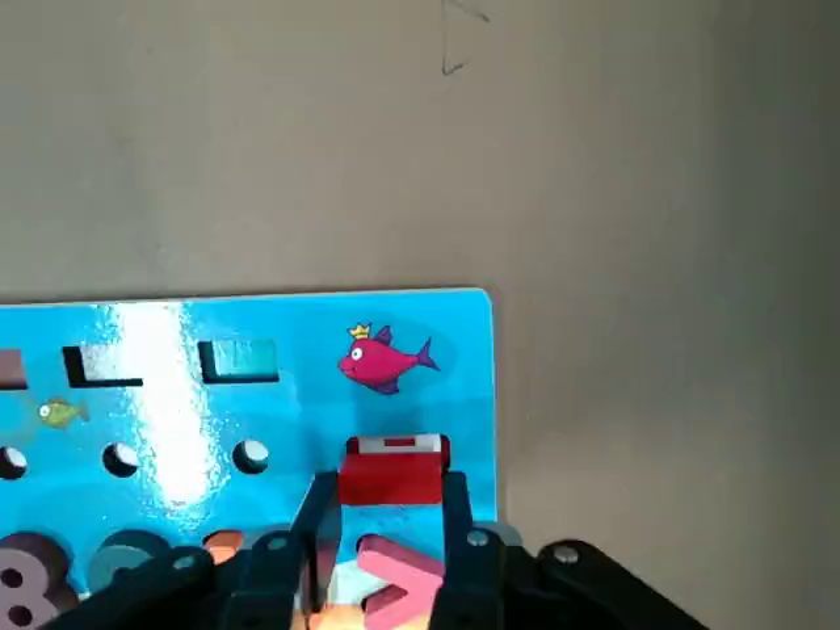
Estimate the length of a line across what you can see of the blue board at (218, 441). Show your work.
Real size ≈ 16.4 cm
Opposite edges: (18, 449), (494, 431)
Apparent size = √((494 − 18)² + (449 − 431)²) = 476 px
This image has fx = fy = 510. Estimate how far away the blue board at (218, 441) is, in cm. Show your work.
Depth = focal length × real size / apparent size = 510 × 16.4 / 476 = 17.6 cm
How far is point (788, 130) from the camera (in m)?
0.15
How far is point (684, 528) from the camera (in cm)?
17.6
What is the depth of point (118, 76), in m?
0.15
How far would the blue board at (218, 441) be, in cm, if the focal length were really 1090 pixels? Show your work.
Depth = focal length × real size / apparent size = 1090 × 16.4 / 476 = 37.6 cm
